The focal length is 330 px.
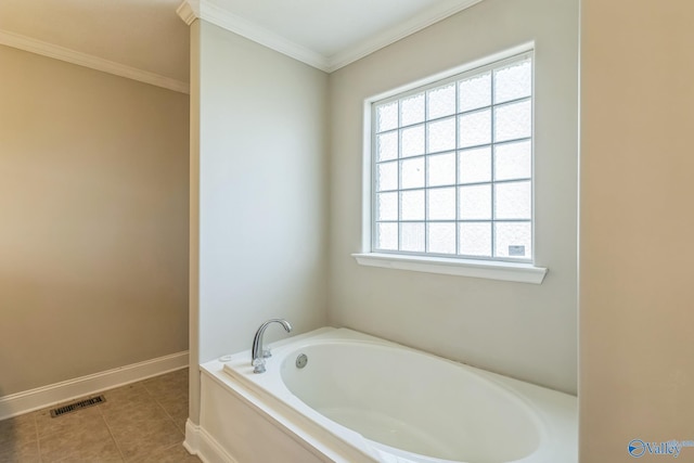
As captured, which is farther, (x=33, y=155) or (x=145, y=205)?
(x=145, y=205)

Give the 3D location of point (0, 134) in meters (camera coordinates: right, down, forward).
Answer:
(-2.25, -0.63, 2.14)

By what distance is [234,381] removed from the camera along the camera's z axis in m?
1.71

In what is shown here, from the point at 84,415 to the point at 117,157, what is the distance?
73.0 inches

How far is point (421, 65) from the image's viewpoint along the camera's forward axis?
2.00 meters

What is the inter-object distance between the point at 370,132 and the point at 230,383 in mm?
1813

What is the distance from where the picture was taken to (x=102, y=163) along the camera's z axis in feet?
8.31

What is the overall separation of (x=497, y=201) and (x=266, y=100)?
158 cm

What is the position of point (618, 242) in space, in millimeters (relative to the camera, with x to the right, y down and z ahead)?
(500, 20, 605)

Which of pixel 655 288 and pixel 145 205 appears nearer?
pixel 655 288

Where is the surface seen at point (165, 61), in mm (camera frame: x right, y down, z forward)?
(-1381, -1295, 2502)

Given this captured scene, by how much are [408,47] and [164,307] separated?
2808 mm

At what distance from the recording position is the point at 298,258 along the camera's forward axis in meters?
2.40

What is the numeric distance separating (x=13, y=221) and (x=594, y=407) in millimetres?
3127

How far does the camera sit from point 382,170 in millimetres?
2369

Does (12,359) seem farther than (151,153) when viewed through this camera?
No

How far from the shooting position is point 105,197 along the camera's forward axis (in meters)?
2.55

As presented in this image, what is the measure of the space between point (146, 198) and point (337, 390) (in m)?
2.17

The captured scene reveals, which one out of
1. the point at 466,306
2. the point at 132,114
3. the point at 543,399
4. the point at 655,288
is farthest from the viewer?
the point at 132,114

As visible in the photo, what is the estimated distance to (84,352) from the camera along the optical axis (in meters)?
2.46

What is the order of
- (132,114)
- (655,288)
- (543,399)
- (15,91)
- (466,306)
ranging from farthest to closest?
(132,114) > (15,91) > (466,306) > (543,399) > (655,288)

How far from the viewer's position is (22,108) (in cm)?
221

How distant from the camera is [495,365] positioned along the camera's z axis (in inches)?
67.6
